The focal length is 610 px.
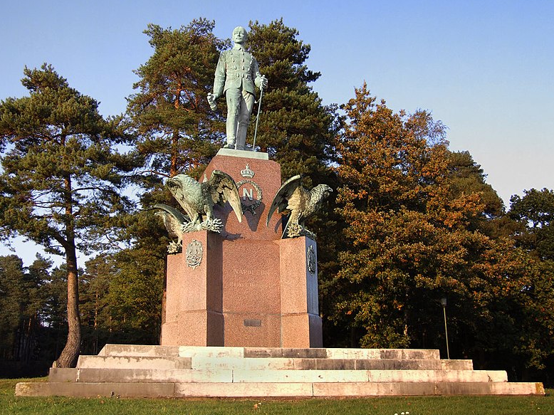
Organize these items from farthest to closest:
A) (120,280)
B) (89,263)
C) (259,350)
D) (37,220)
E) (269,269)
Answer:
(89,263), (120,280), (37,220), (269,269), (259,350)

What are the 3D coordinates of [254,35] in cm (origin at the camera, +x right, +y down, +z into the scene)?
(-113, -865, 3057)

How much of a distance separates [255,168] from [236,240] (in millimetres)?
1924

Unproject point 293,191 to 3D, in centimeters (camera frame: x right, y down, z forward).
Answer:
(37, -35, 1337)

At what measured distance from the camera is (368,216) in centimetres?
2395

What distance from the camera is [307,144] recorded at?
1059 inches

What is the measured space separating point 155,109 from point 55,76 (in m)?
4.87

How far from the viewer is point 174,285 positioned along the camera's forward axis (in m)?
13.1

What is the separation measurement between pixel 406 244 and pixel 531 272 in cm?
1026

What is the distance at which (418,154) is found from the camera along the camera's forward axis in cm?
2679

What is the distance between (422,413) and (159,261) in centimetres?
2351

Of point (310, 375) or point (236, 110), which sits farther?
point (236, 110)

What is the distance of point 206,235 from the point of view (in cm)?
1199

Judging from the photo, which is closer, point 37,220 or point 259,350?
point 259,350

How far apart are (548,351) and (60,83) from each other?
27.1m

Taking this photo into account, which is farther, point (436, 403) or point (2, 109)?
point (2, 109)

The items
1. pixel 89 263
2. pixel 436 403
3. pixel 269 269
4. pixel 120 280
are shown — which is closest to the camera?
pixel 436 403

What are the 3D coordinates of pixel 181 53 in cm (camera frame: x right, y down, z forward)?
(-472, -767, 3011)

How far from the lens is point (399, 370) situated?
33.8 feet

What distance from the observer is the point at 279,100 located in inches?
1074

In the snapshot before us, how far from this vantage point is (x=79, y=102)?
28.3 metres

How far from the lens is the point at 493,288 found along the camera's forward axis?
986 inches

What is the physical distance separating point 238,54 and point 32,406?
974cm
